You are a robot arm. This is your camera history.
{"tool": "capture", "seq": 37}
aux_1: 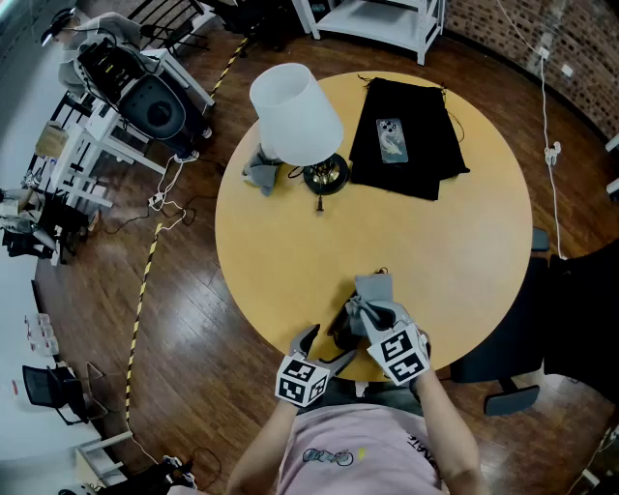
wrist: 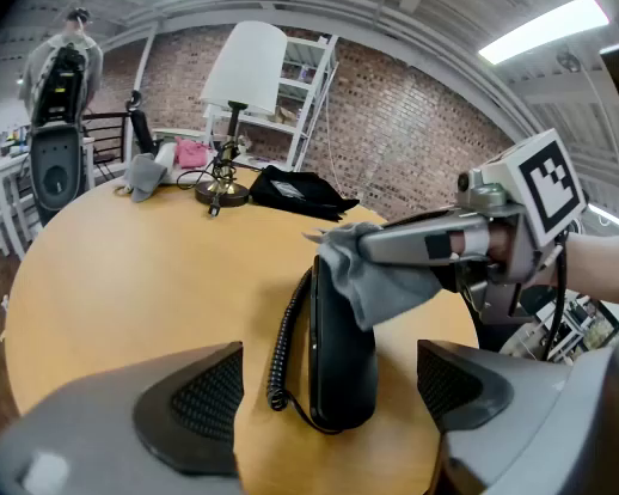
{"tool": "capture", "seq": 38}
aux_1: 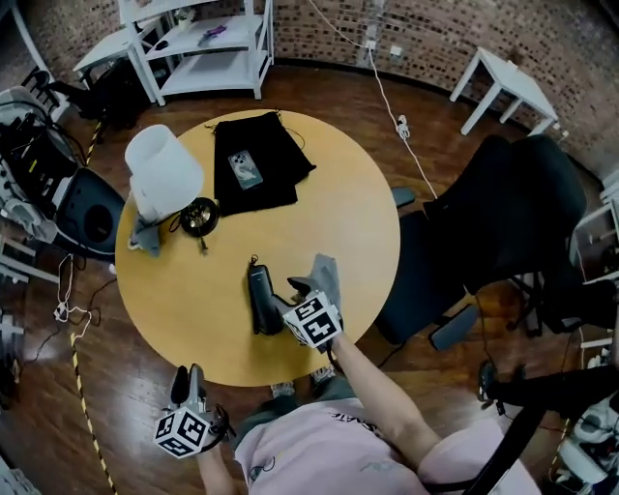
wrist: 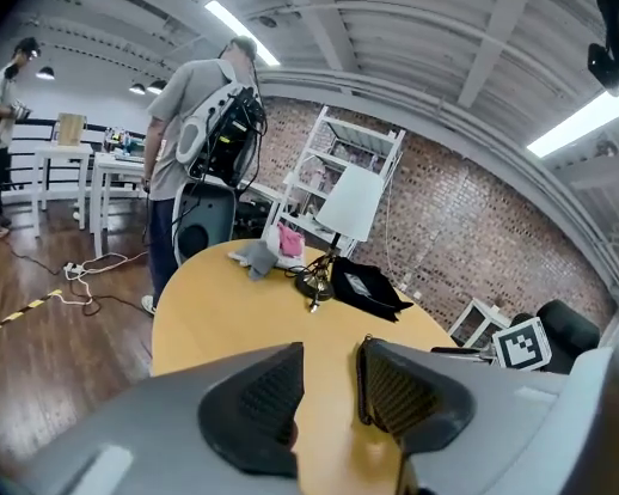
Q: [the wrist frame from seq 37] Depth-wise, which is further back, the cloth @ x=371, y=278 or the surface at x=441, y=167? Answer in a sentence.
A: Ranking the cloth @ x=371, y=278 and the surface at x=441, y=167 by depth, the farther comes out as the surface at x=441, y=167.
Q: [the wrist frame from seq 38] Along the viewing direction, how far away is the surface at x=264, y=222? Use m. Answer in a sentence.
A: Judging by eye, the surface at x=264, y=222 is 2.70 m from the camera.
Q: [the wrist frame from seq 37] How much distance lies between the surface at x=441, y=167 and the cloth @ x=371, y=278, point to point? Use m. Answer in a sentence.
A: As the crow flies, the surface at x=441, y=167 to the cloth @ x=371, y=278 is 2.95 m.
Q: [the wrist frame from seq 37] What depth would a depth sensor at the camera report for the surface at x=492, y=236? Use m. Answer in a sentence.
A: Relative to the camera, the surface at x=492, y=236 sits at a depth of 0.09 m.
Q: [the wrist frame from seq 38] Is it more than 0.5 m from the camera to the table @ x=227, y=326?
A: no
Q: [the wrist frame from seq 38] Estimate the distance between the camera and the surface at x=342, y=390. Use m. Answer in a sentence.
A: The distance between the lens and the surface at x=342, y=390 is 0.28 m.
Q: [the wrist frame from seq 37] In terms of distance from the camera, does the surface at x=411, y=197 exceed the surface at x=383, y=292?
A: yes
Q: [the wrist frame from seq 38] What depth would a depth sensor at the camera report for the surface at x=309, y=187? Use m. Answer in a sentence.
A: From the lens, the surface at x=309, y=187 is about 2.24 m away.
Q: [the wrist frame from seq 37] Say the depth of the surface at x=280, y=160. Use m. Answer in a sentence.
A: The depth of the surface at x=280, y=160 is 2.44 m.
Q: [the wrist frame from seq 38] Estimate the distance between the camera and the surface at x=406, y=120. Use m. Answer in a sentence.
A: Looking through the camera, the surface at x=406, y=120 is about 2.13 m away.
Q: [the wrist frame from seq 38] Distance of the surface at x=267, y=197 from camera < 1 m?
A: no
